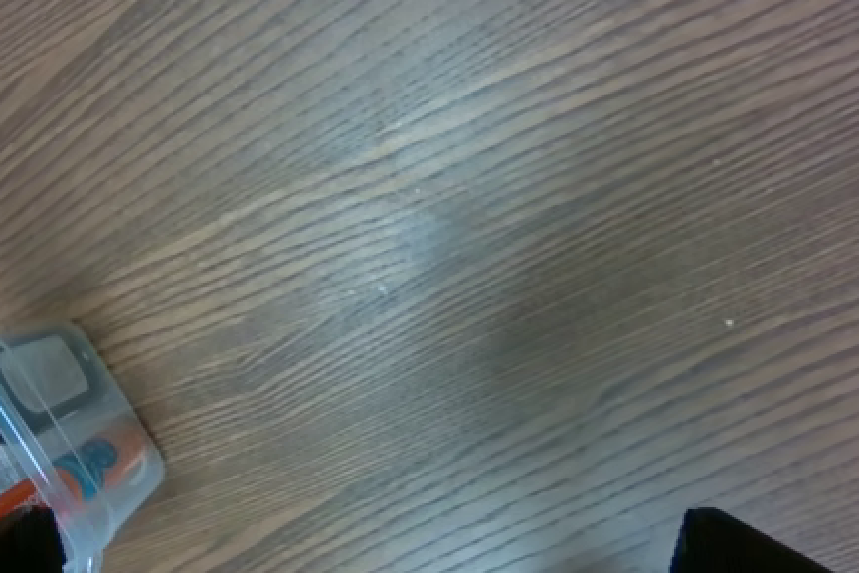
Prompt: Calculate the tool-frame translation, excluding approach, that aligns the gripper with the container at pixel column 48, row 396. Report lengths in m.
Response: 0.155 to the left and 0.101 down

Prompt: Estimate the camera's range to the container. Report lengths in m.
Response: 0.318

